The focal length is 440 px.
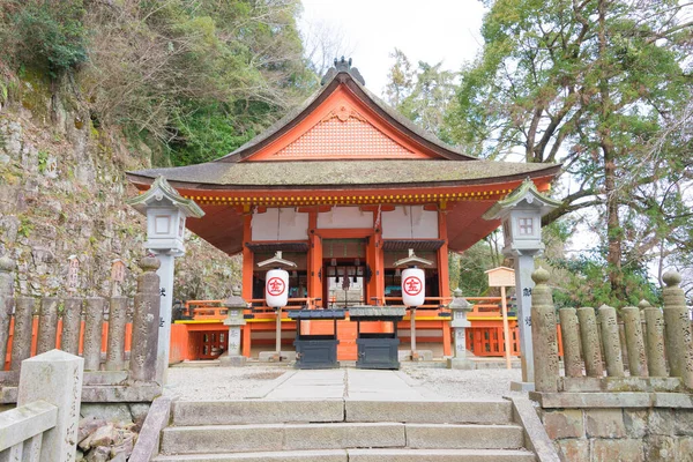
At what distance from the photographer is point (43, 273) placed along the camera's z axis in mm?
11000

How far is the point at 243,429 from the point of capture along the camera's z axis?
403 centimetres

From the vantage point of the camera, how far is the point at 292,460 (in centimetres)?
374

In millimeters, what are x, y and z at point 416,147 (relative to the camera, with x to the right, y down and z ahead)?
(2081, -2494, 13086)

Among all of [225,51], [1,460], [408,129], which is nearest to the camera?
[1,460]

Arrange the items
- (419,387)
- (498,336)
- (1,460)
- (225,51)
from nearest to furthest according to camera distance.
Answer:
1. (1,460)
2. (419,387)
3. (498,336)
4. (225,51)

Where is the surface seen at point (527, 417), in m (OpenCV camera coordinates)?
(1.71, 1.77, 4.17)

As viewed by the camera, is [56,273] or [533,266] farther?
[56,273]

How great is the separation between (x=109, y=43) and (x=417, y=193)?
40.4 ft

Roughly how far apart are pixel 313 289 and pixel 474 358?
4234 millimetres

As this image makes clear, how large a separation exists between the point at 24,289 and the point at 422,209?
1002 centimetres

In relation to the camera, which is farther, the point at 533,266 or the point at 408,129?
the point at 408,129

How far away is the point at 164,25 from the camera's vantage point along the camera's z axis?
59.7 ft

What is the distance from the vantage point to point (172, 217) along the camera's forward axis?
21.0 ft

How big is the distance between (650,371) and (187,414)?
467 centimetres

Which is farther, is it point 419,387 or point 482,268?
point 482,268

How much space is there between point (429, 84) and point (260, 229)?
2595 centimetres

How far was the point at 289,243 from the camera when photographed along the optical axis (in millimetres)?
11867

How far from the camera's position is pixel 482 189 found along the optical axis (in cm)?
1026

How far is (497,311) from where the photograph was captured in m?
11.0

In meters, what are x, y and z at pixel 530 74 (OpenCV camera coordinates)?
(6.79, -5.77, 16.20)

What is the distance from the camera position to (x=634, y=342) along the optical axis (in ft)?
14.8

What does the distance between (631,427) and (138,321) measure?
16.3ft
